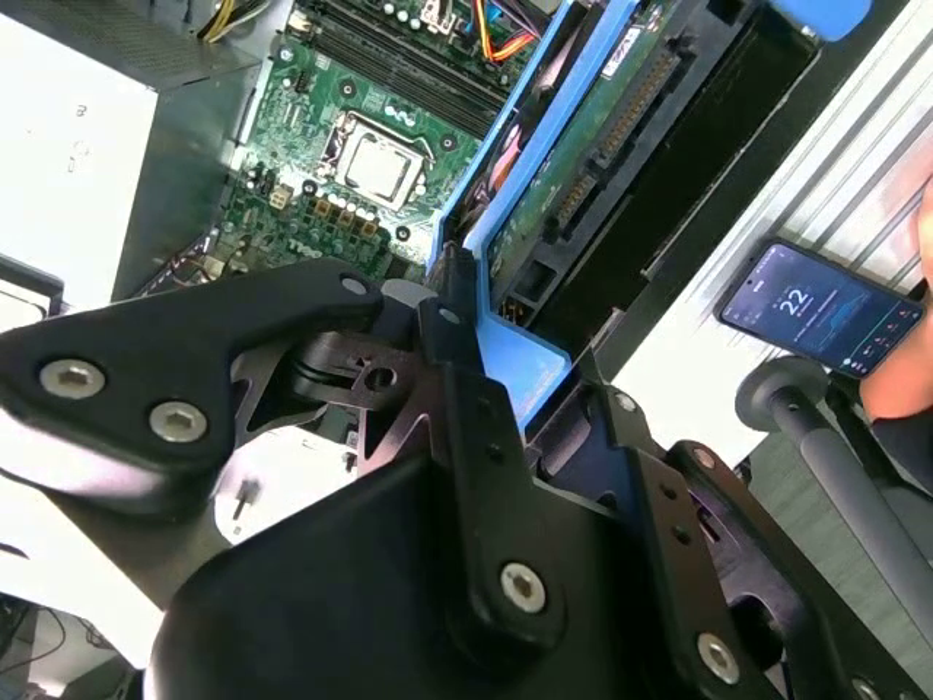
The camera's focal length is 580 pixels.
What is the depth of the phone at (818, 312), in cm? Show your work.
True span: about 8.1 cm
Edges: (800, 355), (839, 265)
Span in pixels = sqrt((839 - 800)^2 + (355 - 265)^2) = 98 px
Depth = focal length * true span / span in pixels = 580 * 8.1 / 98 = 47.9 cm
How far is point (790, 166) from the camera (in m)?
0.422
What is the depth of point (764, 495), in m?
1.766
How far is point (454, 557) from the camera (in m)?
0.068
